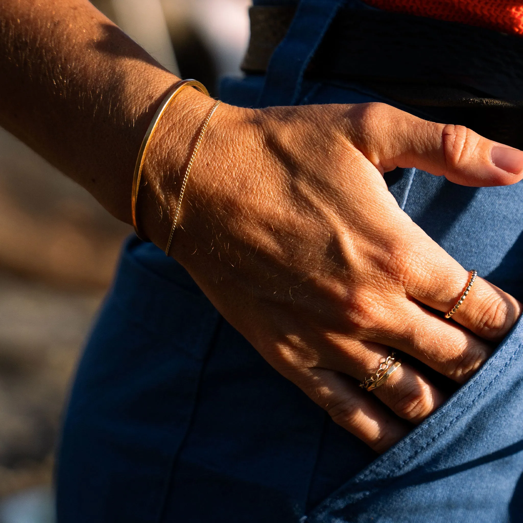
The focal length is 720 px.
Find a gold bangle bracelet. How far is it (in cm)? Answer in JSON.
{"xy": [148, 142], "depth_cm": 26.6}
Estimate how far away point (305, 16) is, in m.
0.285
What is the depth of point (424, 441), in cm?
25.9
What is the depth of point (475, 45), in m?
0.264
